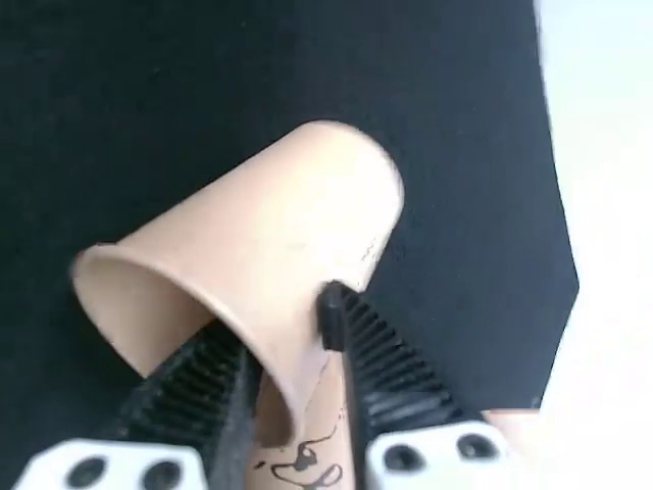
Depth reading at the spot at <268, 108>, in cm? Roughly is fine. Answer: 19 centimeters
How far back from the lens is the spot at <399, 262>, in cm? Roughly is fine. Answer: 29 centimeters
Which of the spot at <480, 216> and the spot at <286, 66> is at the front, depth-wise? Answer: the spot at <286, 66>
